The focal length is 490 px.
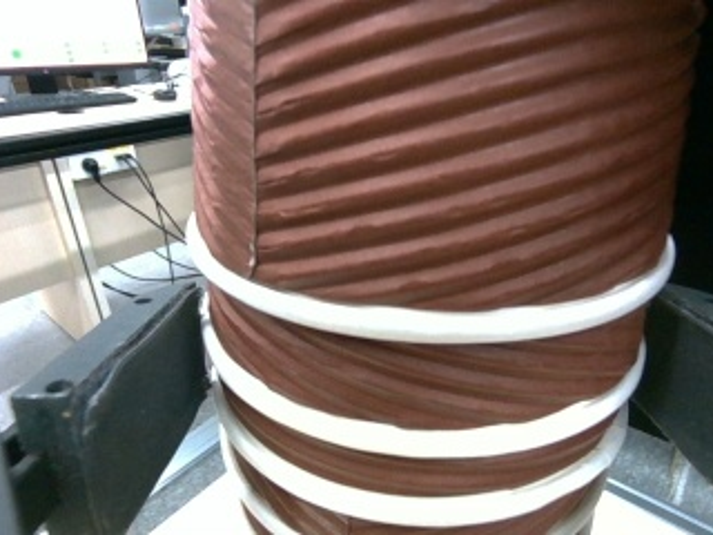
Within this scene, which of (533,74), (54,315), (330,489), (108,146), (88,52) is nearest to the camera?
(533,74)

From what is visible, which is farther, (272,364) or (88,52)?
(88,52)

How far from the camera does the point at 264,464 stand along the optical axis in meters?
0.069

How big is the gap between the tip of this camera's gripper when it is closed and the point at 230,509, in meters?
0.318

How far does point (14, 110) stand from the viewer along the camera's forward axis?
4.207ft

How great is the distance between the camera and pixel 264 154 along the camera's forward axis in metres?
0.052

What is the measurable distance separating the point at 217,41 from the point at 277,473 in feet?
0.182

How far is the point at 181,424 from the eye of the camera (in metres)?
0.088

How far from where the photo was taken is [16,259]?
1.217 meters

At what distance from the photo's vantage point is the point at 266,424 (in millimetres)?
67

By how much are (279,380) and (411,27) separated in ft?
0.143

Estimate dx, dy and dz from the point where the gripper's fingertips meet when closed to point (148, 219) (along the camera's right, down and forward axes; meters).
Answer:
(-0.610, -0.145, 1.299)

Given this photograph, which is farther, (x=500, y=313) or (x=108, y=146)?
(x=108, y=146)

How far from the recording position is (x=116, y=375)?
0.225 ft

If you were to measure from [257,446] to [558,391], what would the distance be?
0.042 metres

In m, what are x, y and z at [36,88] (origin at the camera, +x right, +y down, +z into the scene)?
(-0.937, -0.527, 1.454)

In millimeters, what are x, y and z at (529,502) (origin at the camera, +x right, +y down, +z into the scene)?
(23, 32, 64)

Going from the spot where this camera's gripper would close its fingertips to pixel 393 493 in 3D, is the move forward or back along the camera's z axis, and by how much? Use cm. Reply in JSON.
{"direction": "back", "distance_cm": 5.0}

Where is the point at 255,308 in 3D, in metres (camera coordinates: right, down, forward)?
(-0.012, 0.005, 0.058)

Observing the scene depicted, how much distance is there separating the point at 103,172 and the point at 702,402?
142.2cm

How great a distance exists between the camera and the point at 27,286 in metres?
1.257

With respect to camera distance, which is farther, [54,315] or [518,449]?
[54,315]

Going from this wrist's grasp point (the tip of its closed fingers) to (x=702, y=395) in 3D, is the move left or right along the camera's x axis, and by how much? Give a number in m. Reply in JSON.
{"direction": "right", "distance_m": 0.040}

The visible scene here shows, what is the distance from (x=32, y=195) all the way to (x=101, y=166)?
0.556 feet

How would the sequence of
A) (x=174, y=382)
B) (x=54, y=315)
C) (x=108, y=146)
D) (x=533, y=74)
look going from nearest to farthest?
(x=533, y=74) → (x=174, y=382) → (x=108, y=146) → (x=54, y=315)

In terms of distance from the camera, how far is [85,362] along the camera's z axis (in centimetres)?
6.8

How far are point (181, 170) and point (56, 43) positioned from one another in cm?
48.6
